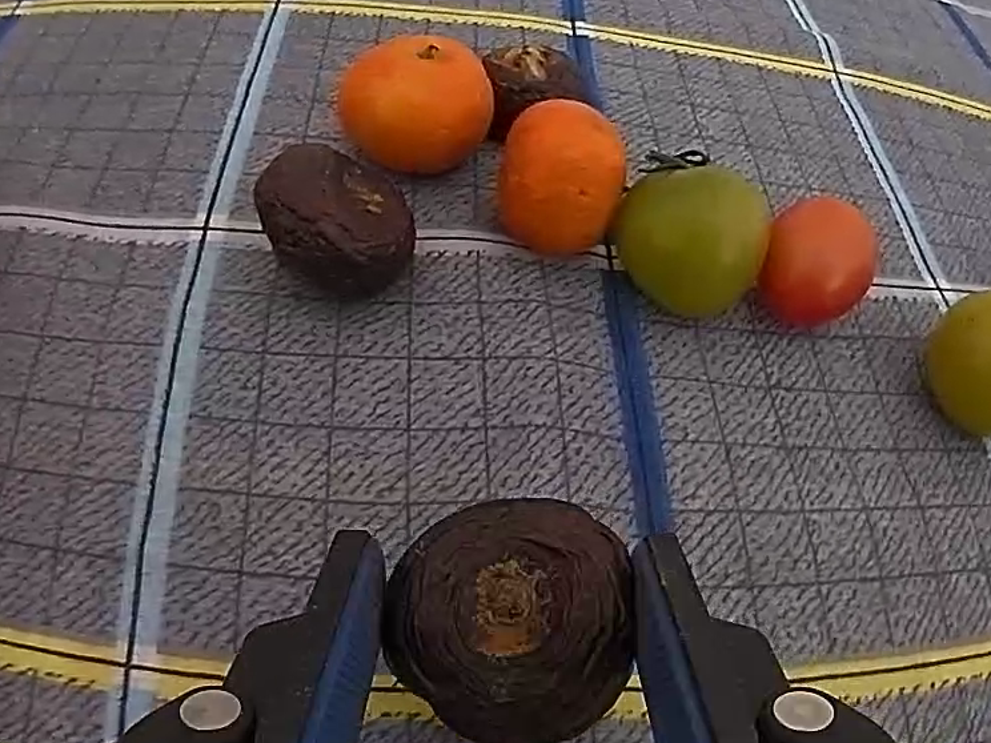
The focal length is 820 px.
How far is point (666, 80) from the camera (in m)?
0.27
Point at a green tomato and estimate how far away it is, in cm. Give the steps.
Location: (694, 229)
Endpoints: (618, 206), (761, 266)
Size in the image = √((761 - 618)² + (266 - 206)²) = 155 px
Actual size ≈ 3.6 cm
Distance = focal length × actual size / size in the image = 820 × 3.6 / 155 = 19.0 cm
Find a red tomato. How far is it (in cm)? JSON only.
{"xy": [819, 260], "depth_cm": 18.6}
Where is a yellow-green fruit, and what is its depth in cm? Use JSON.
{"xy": [990, 361], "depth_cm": 17.4}
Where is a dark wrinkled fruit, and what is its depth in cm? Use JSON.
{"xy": [509, 607], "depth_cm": 11.5}
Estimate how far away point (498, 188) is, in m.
0.20
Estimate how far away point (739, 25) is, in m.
0.30
